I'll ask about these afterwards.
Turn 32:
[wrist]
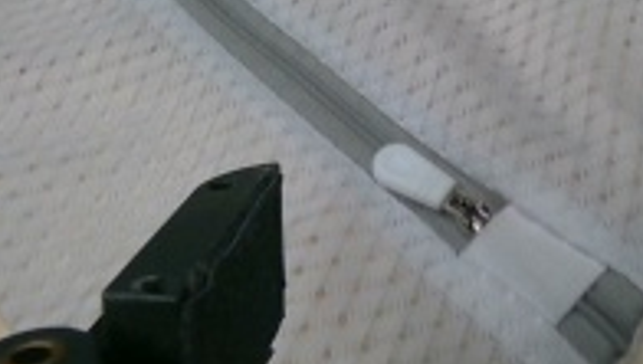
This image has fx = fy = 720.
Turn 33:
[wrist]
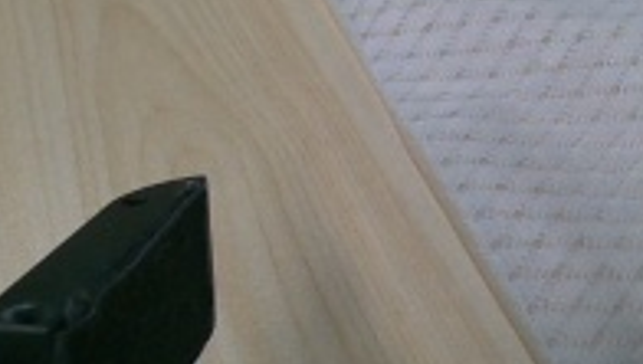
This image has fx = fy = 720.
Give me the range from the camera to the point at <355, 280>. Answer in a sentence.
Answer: The point at <355, 280> has a depth from the camera of 13.4 centimeters.
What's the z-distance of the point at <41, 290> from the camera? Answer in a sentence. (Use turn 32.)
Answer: Along the camera's viewing axis, the point at <41, 290> is 16.0 centimeters out.
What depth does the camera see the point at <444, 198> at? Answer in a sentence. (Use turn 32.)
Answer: Seen from the camera, the point at <444, 198> lies at a depth of 15.3 centimeters.
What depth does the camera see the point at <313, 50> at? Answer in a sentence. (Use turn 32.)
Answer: Relative to the camera, the point at <313, 50> sits at a depth of 18.1 centimeters.
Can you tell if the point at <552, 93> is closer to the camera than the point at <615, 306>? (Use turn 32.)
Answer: nope
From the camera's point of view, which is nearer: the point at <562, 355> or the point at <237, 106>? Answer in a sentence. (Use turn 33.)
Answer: Looking at the point at <562, 355> and the point at <237, 106>, the camera sits closer to the point at <562, 355>.
